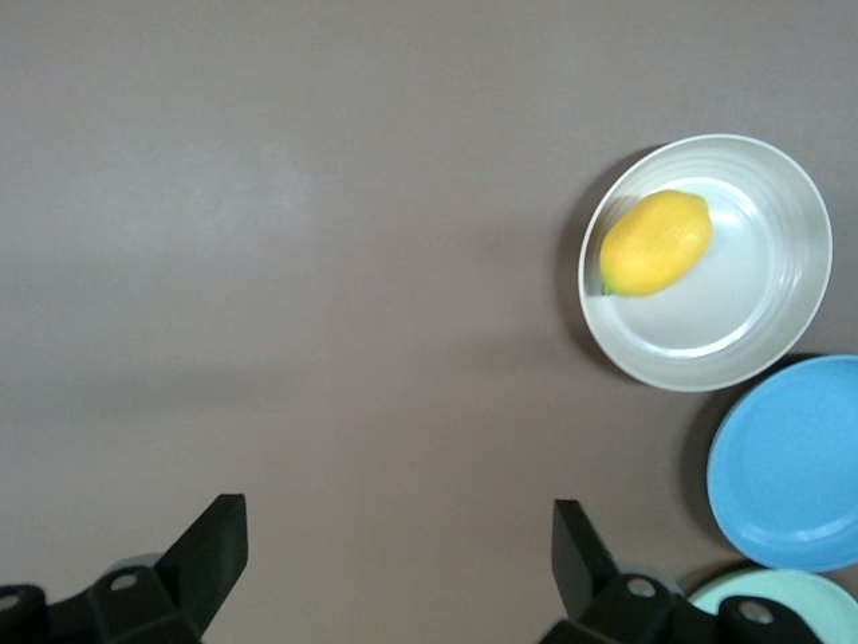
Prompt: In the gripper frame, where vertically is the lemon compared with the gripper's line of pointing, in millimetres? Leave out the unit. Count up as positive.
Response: 104

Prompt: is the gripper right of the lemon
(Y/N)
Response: N

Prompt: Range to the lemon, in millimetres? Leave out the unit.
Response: 360

